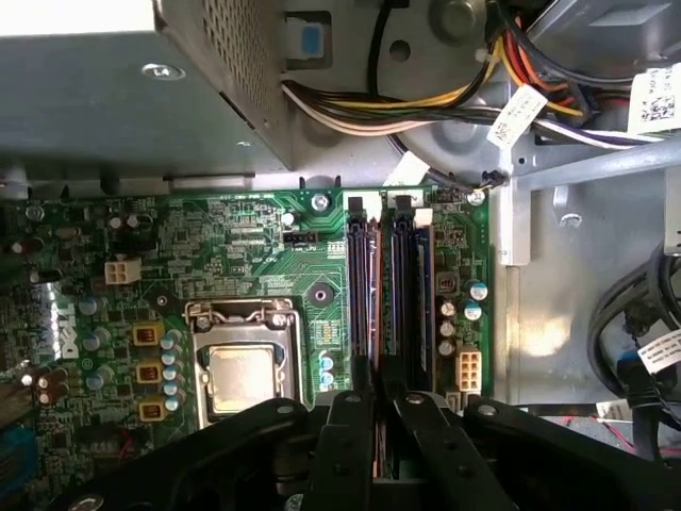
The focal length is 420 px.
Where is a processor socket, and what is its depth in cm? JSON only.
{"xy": [247, 340], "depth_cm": 19.6}
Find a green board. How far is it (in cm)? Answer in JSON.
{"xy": [204, 247], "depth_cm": 19.6}
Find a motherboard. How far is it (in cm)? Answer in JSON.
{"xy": [160, 314], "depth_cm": 19.9}
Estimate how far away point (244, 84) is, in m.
0.10
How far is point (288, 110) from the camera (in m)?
0.20
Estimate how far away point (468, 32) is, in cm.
19.9
